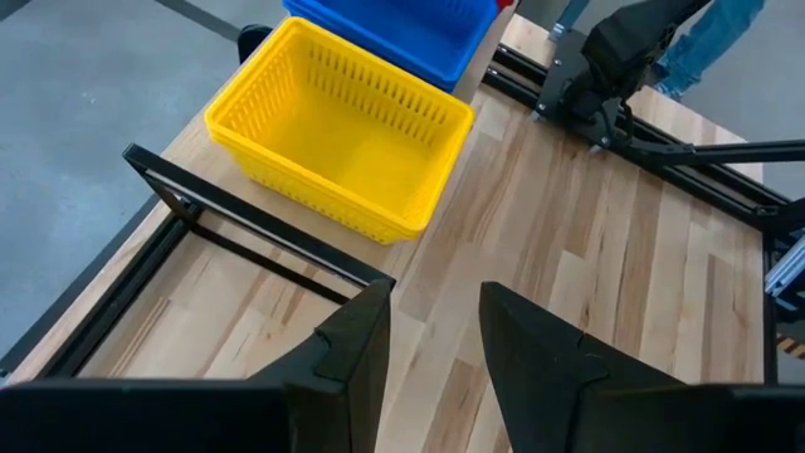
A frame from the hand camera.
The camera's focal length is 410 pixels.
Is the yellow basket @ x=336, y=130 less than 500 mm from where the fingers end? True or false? true
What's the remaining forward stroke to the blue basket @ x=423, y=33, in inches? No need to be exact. 14
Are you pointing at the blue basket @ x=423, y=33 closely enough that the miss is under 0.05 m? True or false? false
